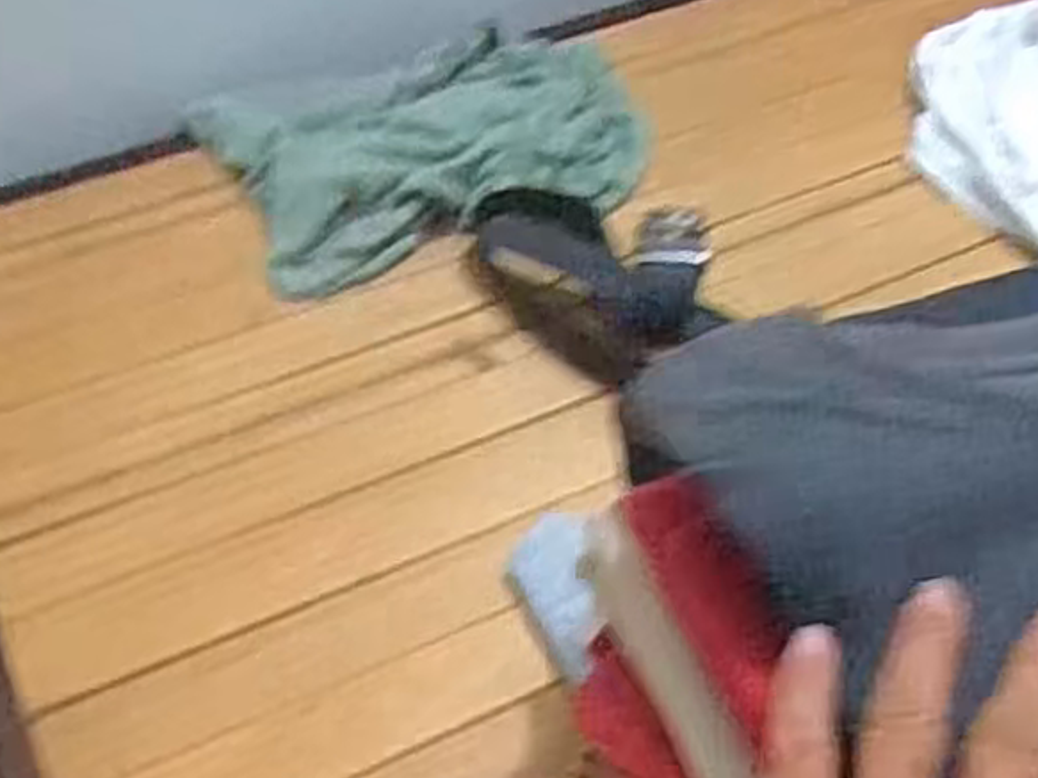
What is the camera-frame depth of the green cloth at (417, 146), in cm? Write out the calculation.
Opposite edges: (251, 203), (628, 92)
Actual span parallel to the image plane ≈ 27.0 cm
Apparent span = √((628 - 251)² + (203 - 92)²) = 393 px
Focal length ≈ 1250 px
Distance from the camera = focal length × actual span / apparent span = 1250 × 27.0 / 393 = 85.9 cm
